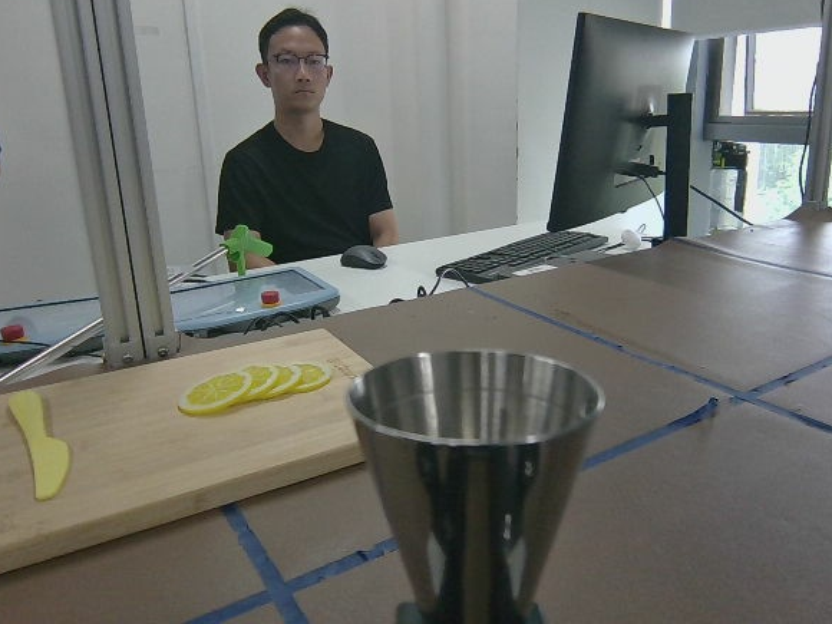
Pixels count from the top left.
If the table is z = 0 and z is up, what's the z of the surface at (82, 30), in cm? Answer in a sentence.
Measured up from the table, the surface at (82, 30) is at 31.0 cm.
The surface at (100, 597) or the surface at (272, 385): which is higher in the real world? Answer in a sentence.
The one that's higher is the surface at (272, 385).
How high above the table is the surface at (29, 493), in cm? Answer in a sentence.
Measured up from the table, the surface at (29, 493) is at 1.8 cm.
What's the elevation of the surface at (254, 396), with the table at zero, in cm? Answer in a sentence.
Measured up from the table, the surface at (254, 396) is at 2.5 cm.
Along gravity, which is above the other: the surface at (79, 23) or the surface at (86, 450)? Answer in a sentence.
Of the surface at (79, 23) and the surface at (86, 450), the surface at (79, 23) is higher.
